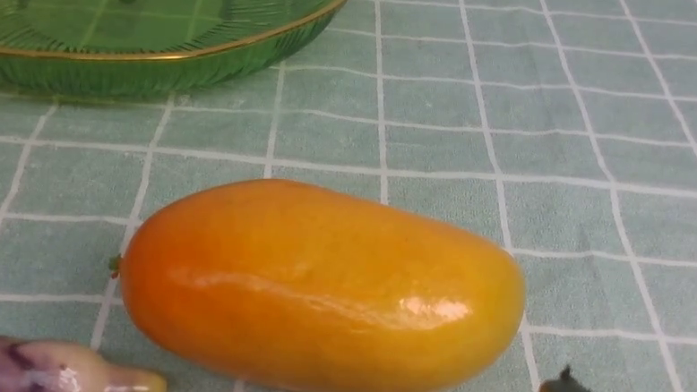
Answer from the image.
**Question:** the depth at pixel 649,124?
**Answer:** around 37.9 centimeters

**Question:** Next: depth of pixel 555,199 minus depth of the mango seen at 323,291.
**Answer:** around 12.2 centimeters

**Question:** How far into the scene is pixel 221,170, counting from the camera?
**Answer:** around 32.8 centimeters

**Question:** If I drew a straight line from pixel 529,312 to the mango seen at 323,291, how long would it be?
**Answer:** around 10.2 centimeters

**Question:** Can you tell how far pixel 529,312 is from the camera?
**Answer:** around 28.3 centimeters

**Question:** Compare the depth of pixel 48,61 and pixel 119,337. Which is farther?
**Answer:** pixel 48,61

